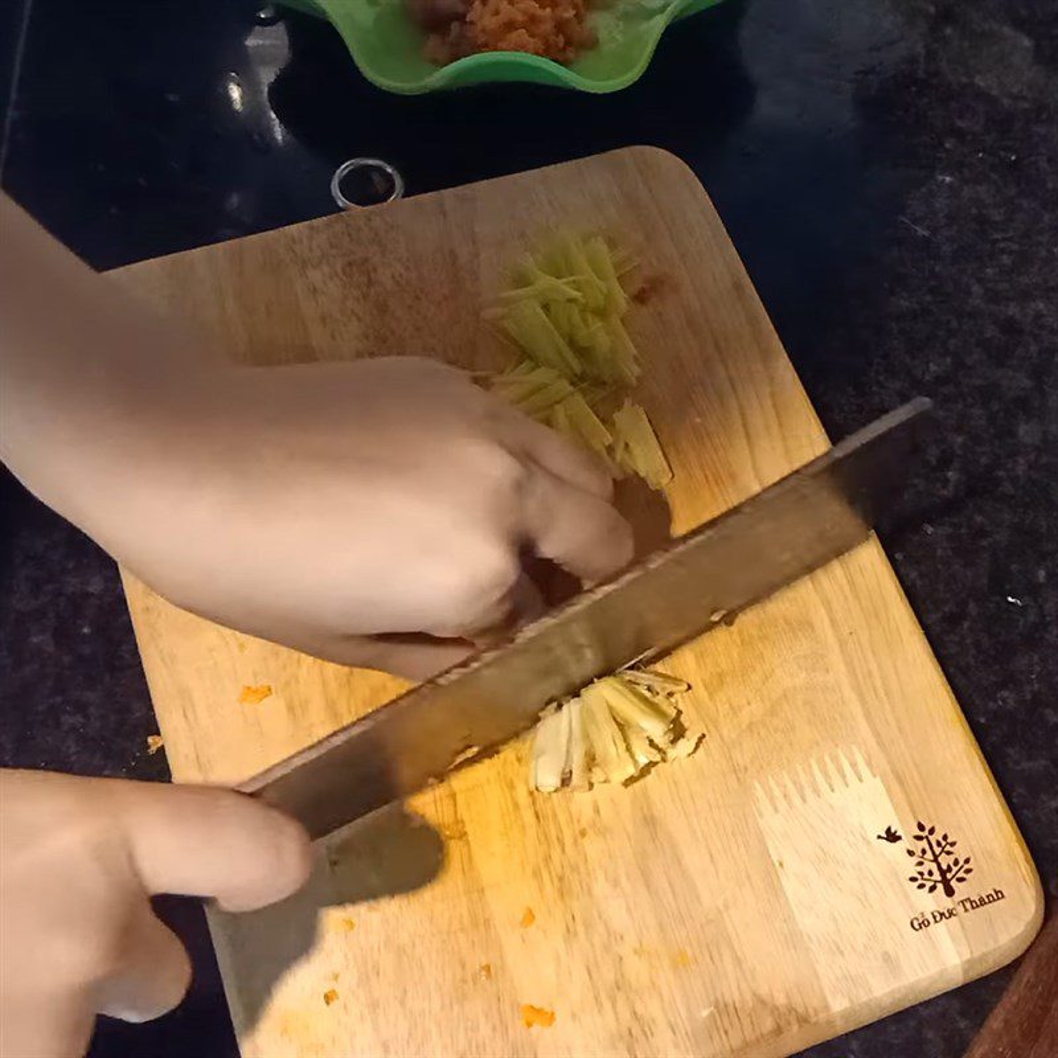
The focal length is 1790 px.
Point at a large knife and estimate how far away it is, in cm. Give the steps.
Position in the image: (602, 631)
Edge pixels: (290, 811), (925, 414)
Size in pixels = sqrt((925 - 290)^2 + (811 - 414)^2) = 749 px
Actual size ≈ 20.0 cm
Depth = focal length * actual size / size in pixels = 1790 * 20.0 / 749 = 47.8 cm
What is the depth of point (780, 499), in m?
0.475
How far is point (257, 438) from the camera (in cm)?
42.6
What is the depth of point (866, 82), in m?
0.650
